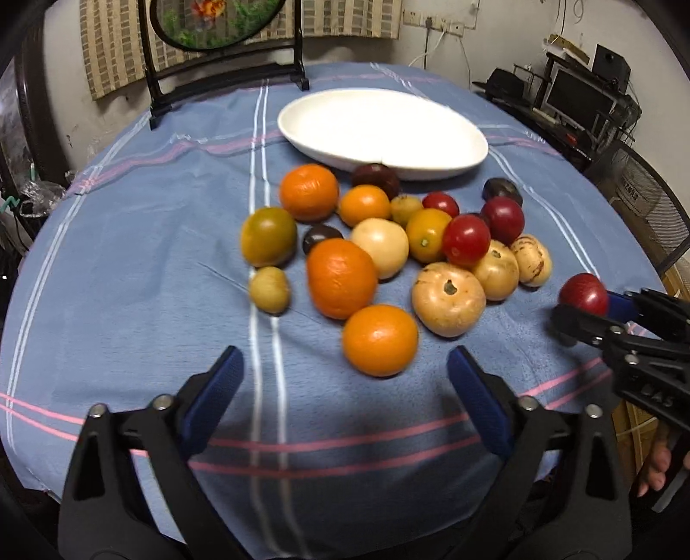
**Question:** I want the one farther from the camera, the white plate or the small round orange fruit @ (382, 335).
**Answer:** That's the white plate.

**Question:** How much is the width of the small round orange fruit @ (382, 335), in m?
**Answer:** I'd say 0.037 m.

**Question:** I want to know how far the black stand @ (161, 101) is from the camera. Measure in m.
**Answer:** That's 0.392 m.

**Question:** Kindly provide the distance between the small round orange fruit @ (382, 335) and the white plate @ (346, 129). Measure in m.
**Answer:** The distance is about 0.285 m.

